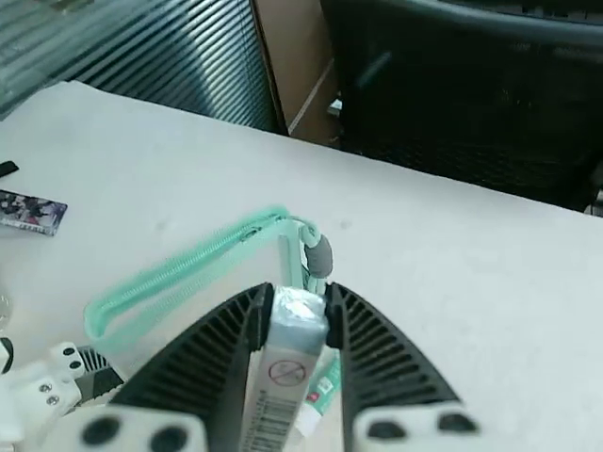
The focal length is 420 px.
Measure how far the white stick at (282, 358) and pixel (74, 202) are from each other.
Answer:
51 cm
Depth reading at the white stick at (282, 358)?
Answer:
13 cm
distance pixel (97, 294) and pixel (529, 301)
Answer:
45 cm
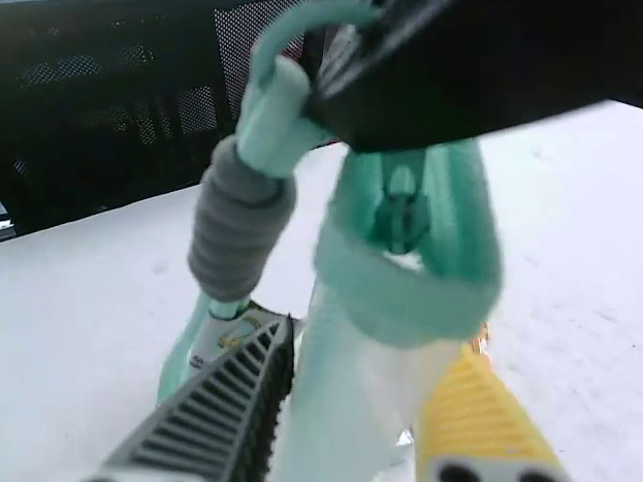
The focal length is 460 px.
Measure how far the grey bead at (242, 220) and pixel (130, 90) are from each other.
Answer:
51 cm
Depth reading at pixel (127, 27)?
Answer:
46 cm
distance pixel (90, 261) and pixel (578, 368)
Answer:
38 cm
